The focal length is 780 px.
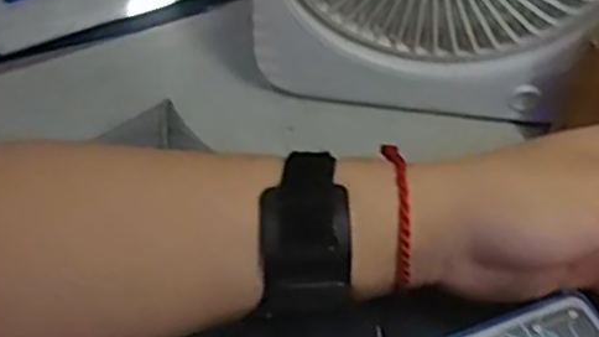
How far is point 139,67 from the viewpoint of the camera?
1.579ft

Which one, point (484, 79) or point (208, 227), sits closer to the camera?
point (208, 227)

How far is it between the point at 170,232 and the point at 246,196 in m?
0.036

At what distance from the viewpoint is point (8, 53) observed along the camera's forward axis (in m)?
0.497

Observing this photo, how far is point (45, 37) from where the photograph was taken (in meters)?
0.503

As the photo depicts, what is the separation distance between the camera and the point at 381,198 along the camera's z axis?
1.104 feet

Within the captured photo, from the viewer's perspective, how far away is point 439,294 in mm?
351

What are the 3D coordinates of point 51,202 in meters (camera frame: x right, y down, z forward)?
(-0.103, 0.014, 0.320)

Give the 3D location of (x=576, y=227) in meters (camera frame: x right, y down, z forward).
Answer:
(0.105, 0.022, 0.307)

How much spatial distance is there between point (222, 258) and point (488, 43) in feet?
0.625

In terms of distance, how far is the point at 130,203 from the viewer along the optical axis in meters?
0.323

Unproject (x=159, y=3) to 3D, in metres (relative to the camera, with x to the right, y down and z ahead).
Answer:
(-0.095, -0.112, 0.522)

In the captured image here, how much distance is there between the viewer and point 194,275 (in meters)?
0.330

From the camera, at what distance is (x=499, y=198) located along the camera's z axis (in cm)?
31.7

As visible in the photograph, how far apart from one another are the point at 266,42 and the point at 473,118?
4.89 inches

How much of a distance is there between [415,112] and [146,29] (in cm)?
18.5

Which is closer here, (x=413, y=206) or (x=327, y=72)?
(x=413, y=206)

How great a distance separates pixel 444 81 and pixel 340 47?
6.1cm

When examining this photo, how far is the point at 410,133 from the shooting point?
1.480 ft

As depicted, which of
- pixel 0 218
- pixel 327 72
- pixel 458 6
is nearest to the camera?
pixel 0 218

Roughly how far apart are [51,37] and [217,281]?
0.828 feet

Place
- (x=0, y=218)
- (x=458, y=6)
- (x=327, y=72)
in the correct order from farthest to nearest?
(x=327, y=72), (x=458, y=6), (x=0, y=218)

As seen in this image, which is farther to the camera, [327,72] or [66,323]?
[327,72]
